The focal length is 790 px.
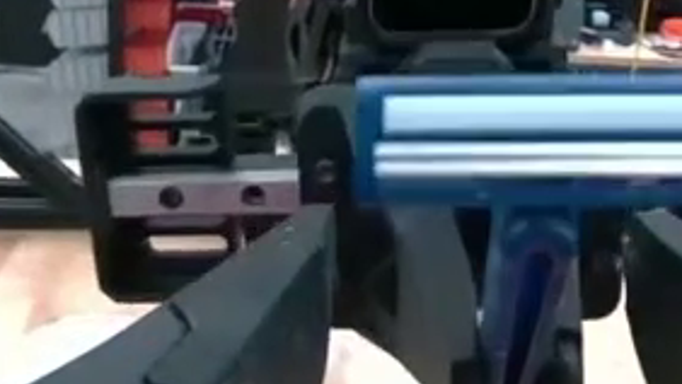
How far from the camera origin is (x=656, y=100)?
8.7 centimetres

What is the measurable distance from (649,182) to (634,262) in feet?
0.051

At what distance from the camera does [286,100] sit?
641mm

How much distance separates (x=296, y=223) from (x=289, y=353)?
0.022 m

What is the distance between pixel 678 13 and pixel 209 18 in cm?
174.8

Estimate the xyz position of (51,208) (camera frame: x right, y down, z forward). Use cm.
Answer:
(-23.6, 1.2, 66.6)

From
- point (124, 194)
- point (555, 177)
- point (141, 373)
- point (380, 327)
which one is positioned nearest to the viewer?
point (141, 373)

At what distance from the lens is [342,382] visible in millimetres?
477

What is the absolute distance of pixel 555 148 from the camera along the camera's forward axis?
8.7 cm

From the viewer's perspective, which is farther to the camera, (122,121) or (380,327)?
(122,121)

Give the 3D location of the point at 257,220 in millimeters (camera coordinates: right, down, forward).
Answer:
(-21, 7, 203)

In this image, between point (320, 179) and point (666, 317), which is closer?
point (666, 317)

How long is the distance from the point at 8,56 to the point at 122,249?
4.350 meters

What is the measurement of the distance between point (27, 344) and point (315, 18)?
30.8 centimetres

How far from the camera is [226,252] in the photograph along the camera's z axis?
212 millimetres

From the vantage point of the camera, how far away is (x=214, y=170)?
202mm

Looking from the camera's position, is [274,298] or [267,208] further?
[267,208]

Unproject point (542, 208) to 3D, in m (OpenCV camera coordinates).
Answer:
(0.024, 0.002, 0.092)

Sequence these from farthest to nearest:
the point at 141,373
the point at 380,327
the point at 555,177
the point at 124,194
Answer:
the point at 124,194
the point at 380,327
the point at 555,177
the point at 141,373

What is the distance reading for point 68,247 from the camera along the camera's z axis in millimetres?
638

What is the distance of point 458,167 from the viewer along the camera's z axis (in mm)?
88

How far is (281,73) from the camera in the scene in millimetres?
627
